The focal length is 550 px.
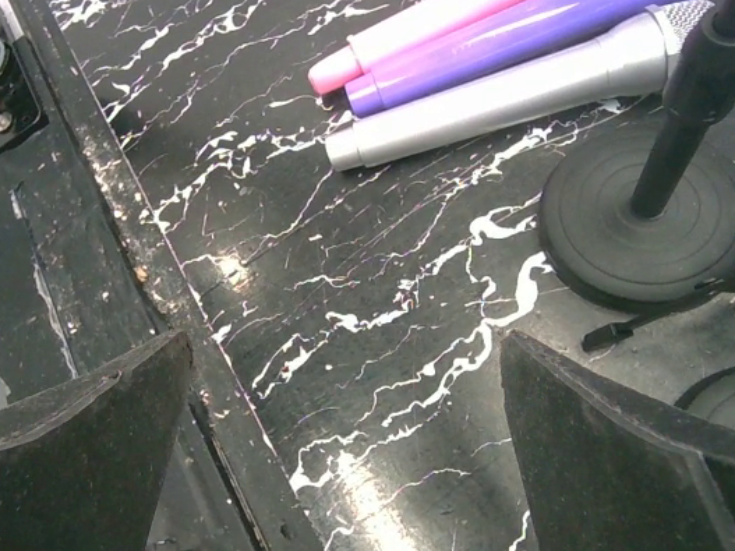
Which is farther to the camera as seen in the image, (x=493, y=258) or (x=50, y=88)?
(x=50, y=88)

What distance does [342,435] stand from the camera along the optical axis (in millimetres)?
313

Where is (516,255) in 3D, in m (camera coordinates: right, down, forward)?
(0.087, -0.012, 0.324)

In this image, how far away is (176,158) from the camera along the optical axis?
41.3 cm

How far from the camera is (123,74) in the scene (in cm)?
46.0

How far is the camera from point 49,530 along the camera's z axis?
79mm

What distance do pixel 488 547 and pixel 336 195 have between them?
226 mm

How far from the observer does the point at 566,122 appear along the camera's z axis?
1.134ft

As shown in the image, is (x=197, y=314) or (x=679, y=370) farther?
(x=197, y=314)

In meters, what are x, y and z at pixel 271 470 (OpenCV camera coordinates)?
(-0.057, 0.115, 0.321)

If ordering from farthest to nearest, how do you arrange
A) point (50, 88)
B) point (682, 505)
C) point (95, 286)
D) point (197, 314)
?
point (50, 88) → point (95, 286) → point (197, 314) → point (682, 505)

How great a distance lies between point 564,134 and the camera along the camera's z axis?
1.127ft

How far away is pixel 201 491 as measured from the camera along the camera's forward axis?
0.325 metres

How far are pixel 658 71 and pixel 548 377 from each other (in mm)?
266

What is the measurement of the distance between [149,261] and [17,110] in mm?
216

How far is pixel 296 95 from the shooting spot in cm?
40.5

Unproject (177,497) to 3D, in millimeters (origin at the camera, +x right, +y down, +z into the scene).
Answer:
(-115, 134, 326)

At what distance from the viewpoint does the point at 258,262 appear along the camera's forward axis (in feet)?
1.196

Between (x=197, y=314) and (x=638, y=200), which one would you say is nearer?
(x=638, y=200)

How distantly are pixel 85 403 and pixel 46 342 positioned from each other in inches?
13.64

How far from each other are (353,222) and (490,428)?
0.498 feet

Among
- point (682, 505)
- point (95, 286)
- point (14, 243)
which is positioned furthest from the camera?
point (14, 243)

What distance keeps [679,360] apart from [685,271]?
0.046m
